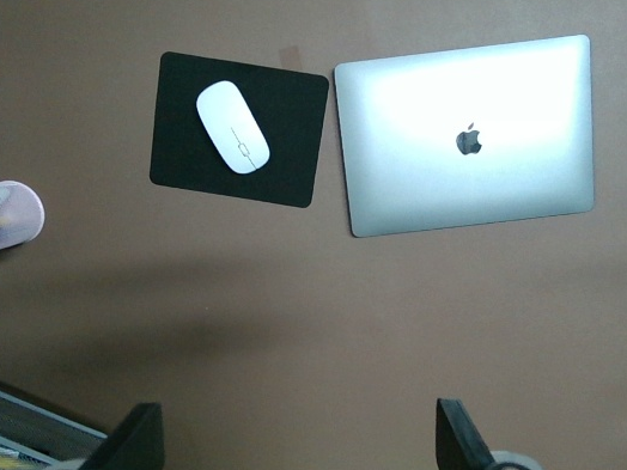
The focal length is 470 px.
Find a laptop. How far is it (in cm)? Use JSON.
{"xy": [473, 135], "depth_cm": 56.3}
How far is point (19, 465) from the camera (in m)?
0.608
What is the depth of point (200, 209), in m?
0.591
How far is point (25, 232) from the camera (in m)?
0.574
